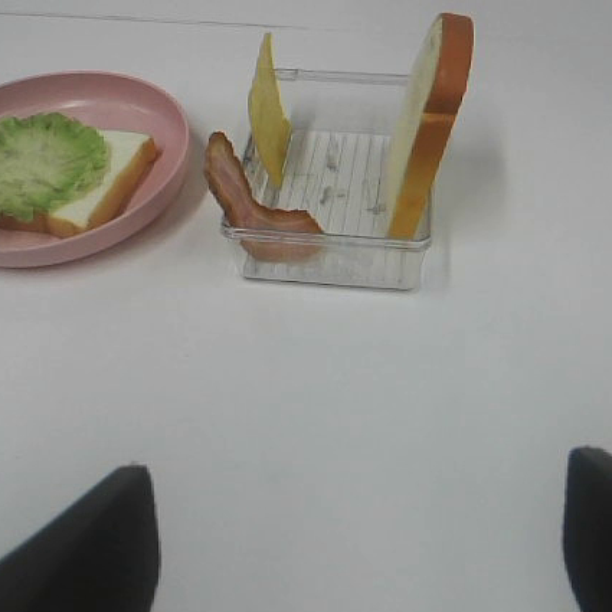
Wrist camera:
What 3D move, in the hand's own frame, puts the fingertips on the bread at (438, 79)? 5.7 centimeters right; 5.3 centimeters up; 33.2 centimeters forward
